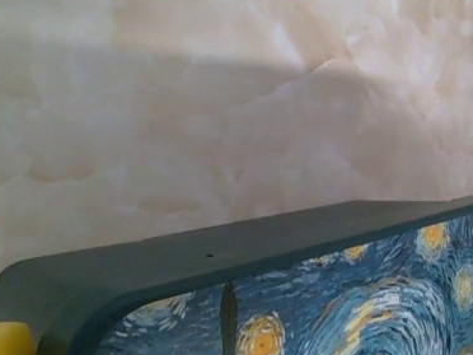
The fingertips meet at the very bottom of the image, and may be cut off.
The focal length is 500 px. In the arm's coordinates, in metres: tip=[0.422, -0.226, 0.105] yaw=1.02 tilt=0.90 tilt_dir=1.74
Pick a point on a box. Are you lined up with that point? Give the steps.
Box: at (366, 331)
Going straight down, the gripper lands at: (245, 340)
Error right in the image: about 0.040 m
Error up in the image: about -0.004 m
Image right, in the arm's axes = (cos(yaw), sin(yaw)) = (cos(1.02), sin(1.02)) = (0.523, 0.852)
Image up, in the arm's axes = (-sin(yaw), cos(yaw)) = (-0.852, 0.523)
Move = error right * image right + error up * image up = 0.040 * (0.523, 0.852) + (-0.004) * (-0.852, 0.523) = (0.024, 0.032) m
Goal = tip + move = (0.422, -0.226) + (0.024, 0.032) = (0.446, -0.194) m
Length of the move = sqrt(0.024^2 + 0.032^2) = 0.040 m
Lined up (within 0.02 m)? 0.040 >= 0.02, so no
